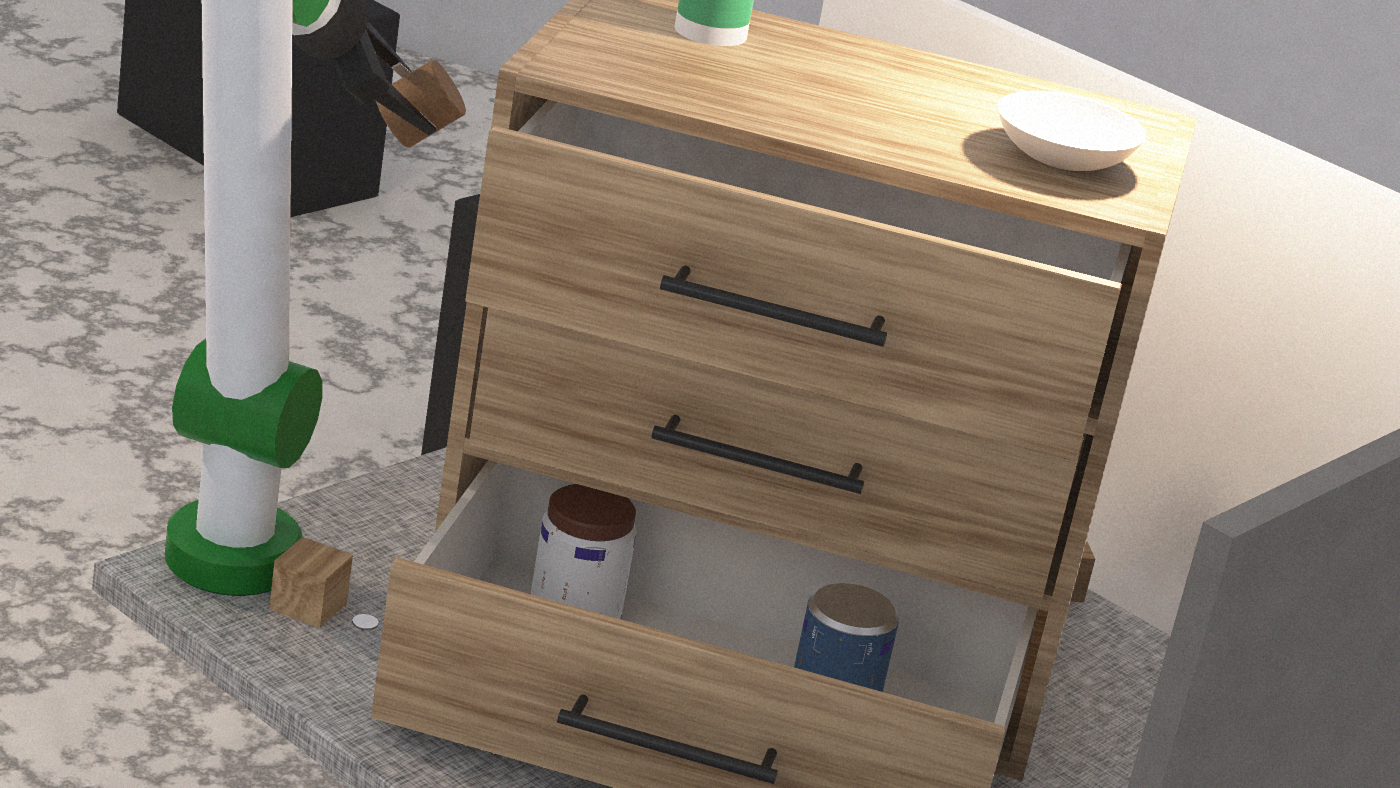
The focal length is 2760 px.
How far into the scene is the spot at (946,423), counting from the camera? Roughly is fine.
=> 204 centimeters.
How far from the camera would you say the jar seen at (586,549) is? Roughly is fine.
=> 224 centimeters.
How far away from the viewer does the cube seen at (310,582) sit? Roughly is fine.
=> 226 centimeters.
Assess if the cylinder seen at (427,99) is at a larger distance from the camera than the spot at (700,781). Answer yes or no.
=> Yes.
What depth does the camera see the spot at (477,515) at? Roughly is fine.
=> 228 centimeters.
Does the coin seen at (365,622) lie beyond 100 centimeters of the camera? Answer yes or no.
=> Yes.
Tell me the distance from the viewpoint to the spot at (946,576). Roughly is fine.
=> 218 centimeters.
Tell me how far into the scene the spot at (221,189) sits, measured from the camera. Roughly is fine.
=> 211 centimeters.
